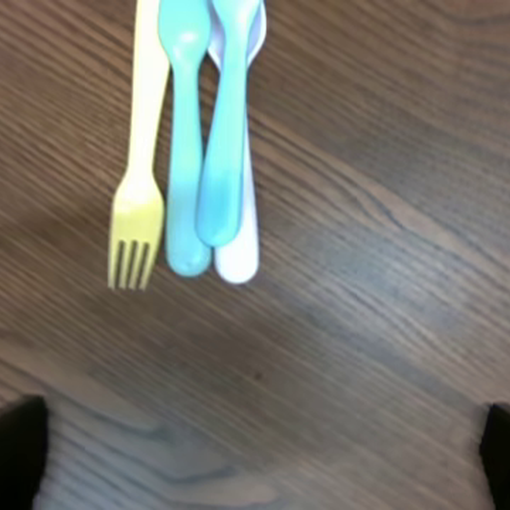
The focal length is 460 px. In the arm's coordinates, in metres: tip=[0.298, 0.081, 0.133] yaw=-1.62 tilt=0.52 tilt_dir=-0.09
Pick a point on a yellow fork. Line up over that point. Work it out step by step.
Yellow fork: at (139, 210)
Where the gripper would land: (258, 340)
Offset right in the picture: about -0.059 m
Offset up in the picture: about 0.064 m
Picture right, in the arm's axes = (cos(yaw), sin(yaw)) = (cos(-1.62), sin(-1.62)) = (-0.049, -0.999)
Picture up, in the arm's axes = (-sin(yaw), cos(yaw)) = (0.999, -0.049)
Move = offset right * picture right + offset up * picture up = -0.059 * (-0.049, -0.999) + 0.064 * (0.999, -0.049) = (0.067, 0.056) m
Target = tip + move = (0.298, 0.081) + (0.067, 0.056) = (0.365, 0.137) m
Distance to move = sqrt(0.067^2 + 0.056^2) = 0.087 m
Lined up before the move (within 0.02 m)? 0.087 >= 0.02, so no
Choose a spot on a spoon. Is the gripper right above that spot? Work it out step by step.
Spoon: at (240, 254)
Where the gripper would land: (258, 340)
Offset right in the picture: about -0.009 m
Offset up in the picture: about 0.043 m
Picture right, in the arm's axes = (cos(yaw), sin(yaw)) = (cos(-1.62), sin(-1.62)) = (-0.049, -0.999)
Picture up, in the arm's axes = (-sin(yaw), cos(yaw)) = (0.999, -0.049)
Move = offset right * picture right + offset up * picture up = -0.009 * (-0.049, -0.999) + 0.043 * (0.999, -0.049) = (0.043, 0.007) m
Target = tip + move = (0.298, 0.081) + (0.043, 0.007) = (0.341, 0.088) m
Distance to move = sqrt(0.043^2 + 0.007^2) = 0.044 m
Lined up (within 0.02 m)? 0.044 >= 0.02, so no
